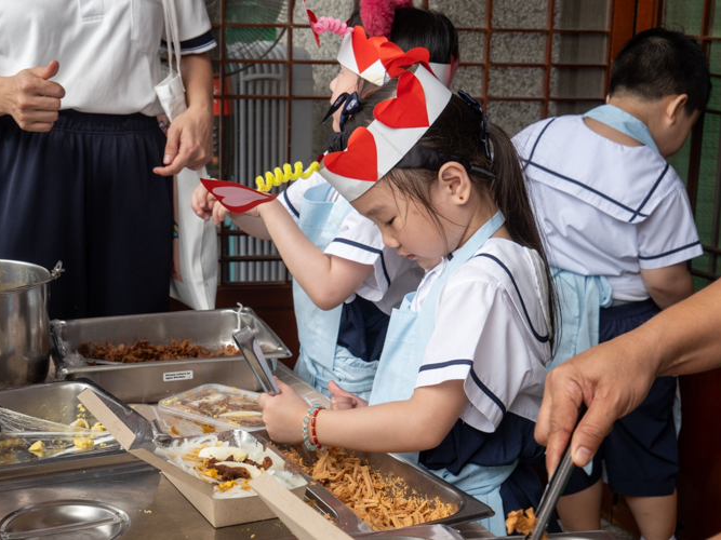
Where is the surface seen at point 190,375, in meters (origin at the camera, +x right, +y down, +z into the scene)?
(-0.35, 0.21, 1.60)

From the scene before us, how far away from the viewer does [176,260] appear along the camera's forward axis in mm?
2101

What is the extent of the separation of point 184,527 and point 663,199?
1570 mm

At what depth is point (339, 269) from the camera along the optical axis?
1.67m

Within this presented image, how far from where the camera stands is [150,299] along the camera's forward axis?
2035mm

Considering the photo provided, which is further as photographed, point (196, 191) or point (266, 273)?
point (266, 273)

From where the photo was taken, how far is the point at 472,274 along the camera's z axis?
1254mm

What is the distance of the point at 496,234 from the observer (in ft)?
4.52

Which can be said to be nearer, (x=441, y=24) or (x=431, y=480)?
(x=431, y=480)

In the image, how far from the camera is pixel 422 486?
1.15m

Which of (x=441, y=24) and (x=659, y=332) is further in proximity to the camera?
(x=441, y=24)

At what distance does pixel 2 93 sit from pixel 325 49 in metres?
1.53

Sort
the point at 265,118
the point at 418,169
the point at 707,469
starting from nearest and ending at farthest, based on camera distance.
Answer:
1. the point at 418,169
2. the point at 707,469
3. the point at 265,118

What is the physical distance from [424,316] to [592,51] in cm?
206

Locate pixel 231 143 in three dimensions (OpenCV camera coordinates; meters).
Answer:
(-0.48, -0.48, 2.95)

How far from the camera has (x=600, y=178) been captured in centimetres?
210

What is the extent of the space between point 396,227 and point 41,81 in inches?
31.2

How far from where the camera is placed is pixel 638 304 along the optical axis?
7.42 ft

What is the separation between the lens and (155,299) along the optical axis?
205 cm

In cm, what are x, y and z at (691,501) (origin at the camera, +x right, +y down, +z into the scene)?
(108, 76, 257)

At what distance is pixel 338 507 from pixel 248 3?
2.25m

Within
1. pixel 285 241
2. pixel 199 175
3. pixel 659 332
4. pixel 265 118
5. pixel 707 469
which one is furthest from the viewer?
pixel 265 118

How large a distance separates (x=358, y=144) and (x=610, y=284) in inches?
46.9
